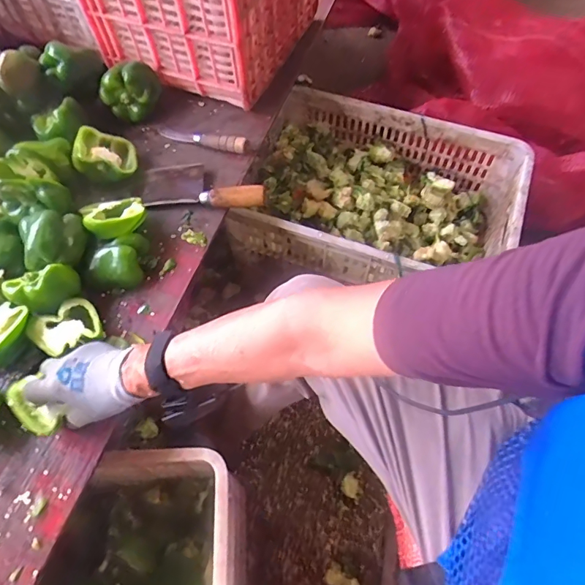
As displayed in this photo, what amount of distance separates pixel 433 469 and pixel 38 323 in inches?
20.00

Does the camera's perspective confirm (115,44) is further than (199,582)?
Yes

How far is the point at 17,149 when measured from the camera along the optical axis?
0.66m

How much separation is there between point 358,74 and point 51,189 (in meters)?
1.04

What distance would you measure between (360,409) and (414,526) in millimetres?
133

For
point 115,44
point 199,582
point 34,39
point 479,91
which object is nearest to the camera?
point 199,582

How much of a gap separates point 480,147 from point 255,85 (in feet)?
1.53

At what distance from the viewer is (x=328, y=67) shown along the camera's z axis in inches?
53.69

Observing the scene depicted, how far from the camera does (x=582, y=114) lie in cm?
124.0

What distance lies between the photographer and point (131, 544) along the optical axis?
658 mm

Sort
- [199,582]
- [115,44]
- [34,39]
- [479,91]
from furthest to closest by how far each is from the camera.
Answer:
1. [479,91]
2. [34,39]
3. [115,44]
4. [199,582]

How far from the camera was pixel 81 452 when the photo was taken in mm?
523

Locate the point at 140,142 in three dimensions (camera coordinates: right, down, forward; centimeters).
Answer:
(-26.8, -26.3, 78.1)

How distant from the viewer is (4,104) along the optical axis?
71.7cm

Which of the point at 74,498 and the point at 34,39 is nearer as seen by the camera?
the point at 74,498

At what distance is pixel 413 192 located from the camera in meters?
0.93

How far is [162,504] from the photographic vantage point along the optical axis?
0.71 metres

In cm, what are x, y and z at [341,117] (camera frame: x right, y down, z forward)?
(10.4, -37.0, 93.8)

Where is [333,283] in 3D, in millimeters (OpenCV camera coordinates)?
(54, -12, 582)

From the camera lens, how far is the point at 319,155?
0.93m

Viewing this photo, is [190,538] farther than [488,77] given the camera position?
No

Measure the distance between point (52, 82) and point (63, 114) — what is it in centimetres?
6.3

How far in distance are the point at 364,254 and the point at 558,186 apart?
545 mm
